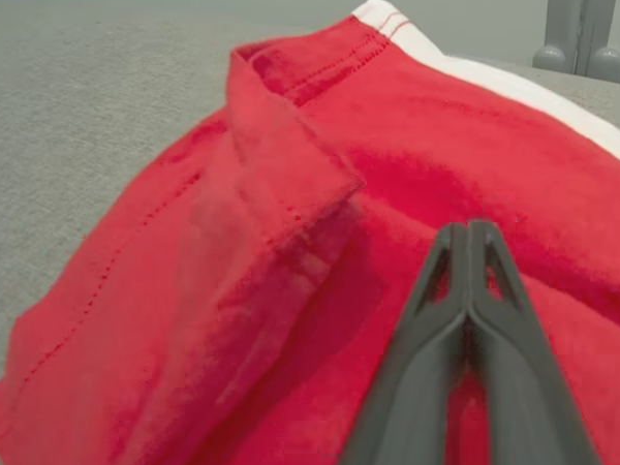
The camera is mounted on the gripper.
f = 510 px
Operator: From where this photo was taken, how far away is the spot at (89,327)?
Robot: 128 mm
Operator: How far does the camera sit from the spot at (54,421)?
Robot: 118 mm
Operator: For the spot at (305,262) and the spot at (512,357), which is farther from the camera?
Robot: the spot at (305,262)
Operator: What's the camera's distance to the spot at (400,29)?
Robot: 171 mm
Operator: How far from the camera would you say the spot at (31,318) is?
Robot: 144 mm
